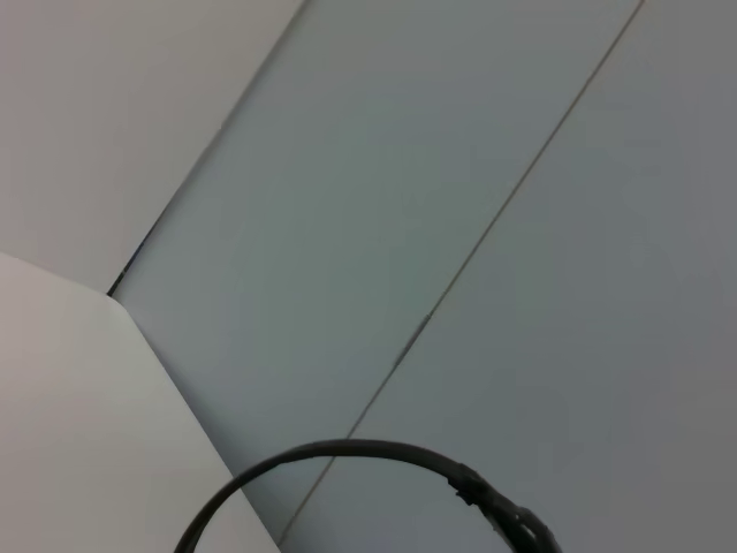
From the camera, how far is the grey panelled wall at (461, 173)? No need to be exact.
561 mm
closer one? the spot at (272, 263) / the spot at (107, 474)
the spot at (107, 474)
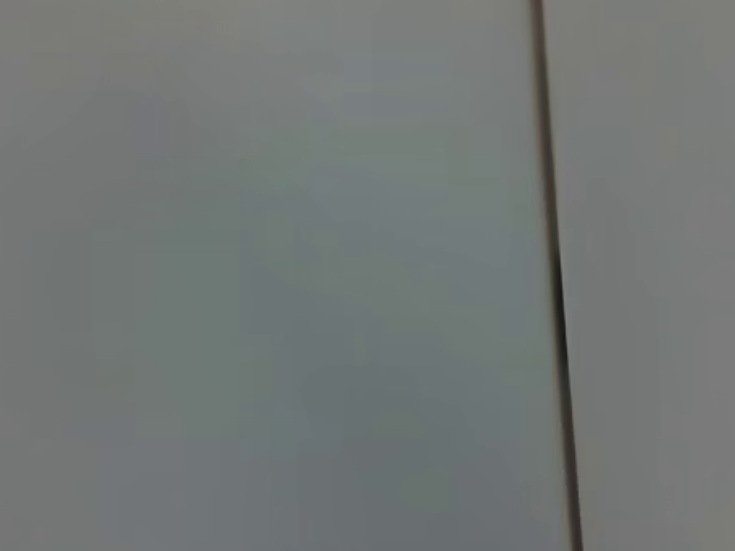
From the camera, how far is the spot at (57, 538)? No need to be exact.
506 mm
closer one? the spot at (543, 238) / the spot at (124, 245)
the spot at (543, 238)
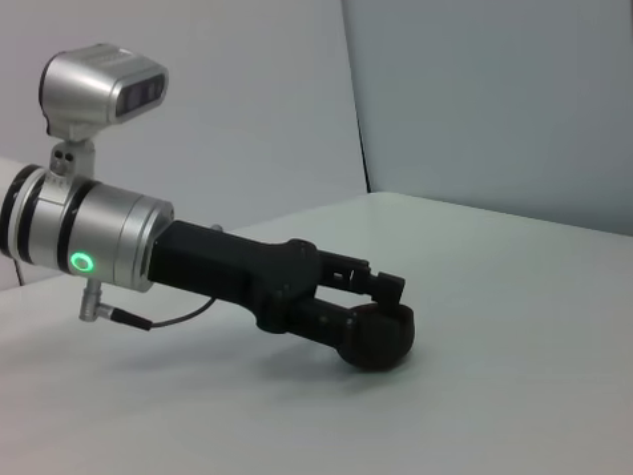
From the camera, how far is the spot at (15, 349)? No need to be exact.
624 mm
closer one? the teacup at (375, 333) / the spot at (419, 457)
the spot at (419, 457)
